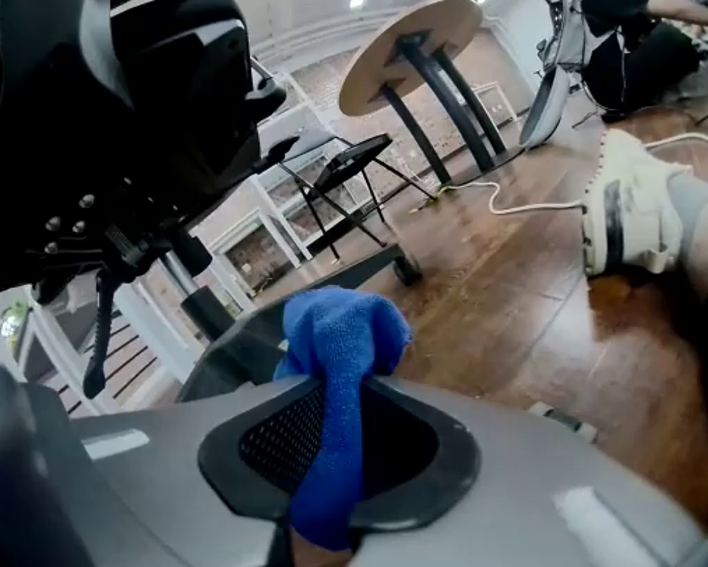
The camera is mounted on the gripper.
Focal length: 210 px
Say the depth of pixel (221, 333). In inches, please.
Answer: 10.2 inches
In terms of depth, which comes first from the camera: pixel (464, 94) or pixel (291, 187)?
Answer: pixel (464, 94)
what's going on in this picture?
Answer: a gripper is holding a blue cloth above a wooden floor, with a chair, a round table and someone's white shoe in view.
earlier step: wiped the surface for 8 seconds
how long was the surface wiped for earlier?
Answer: it was wiped for 8 seconds.
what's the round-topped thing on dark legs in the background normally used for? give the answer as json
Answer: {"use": "putting things on, or sitting around to eat or work"}
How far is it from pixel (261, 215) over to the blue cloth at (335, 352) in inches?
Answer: 87.8 inches
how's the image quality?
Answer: bright background, a bit soft and blurry
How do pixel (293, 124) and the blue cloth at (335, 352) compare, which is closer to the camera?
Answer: the blue cloth at (335, 352)
